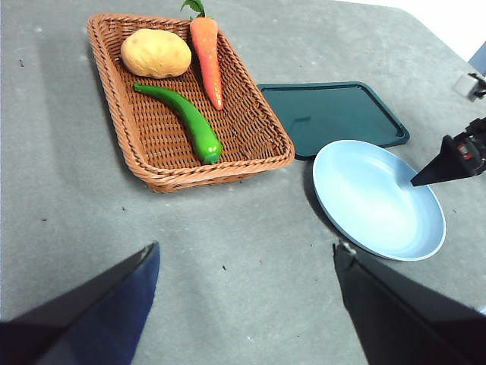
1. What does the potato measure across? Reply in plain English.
Edge to edge, the potato spans 6.1 cm.
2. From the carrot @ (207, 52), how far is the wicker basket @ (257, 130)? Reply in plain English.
The carrot and the wicker basket are 14.1 cm apart.
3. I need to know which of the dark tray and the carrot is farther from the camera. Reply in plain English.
In terms of distance to the camera, between the dark tray and the carrot the larger belongs to the dark tray.
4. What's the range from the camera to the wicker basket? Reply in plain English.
Along the camera's viewing axis, the wicker basket is 44.8 cm out.
